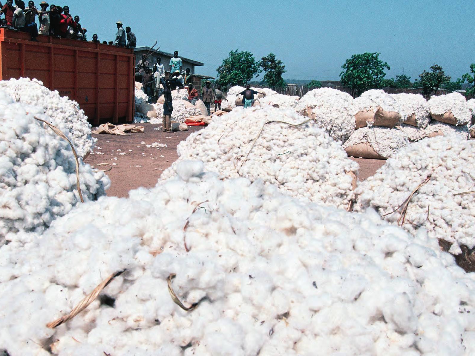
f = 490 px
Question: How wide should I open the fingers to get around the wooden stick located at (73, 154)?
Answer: Roughly 2 cm.

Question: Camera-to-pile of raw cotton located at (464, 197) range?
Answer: Somewhere near 400 cm.

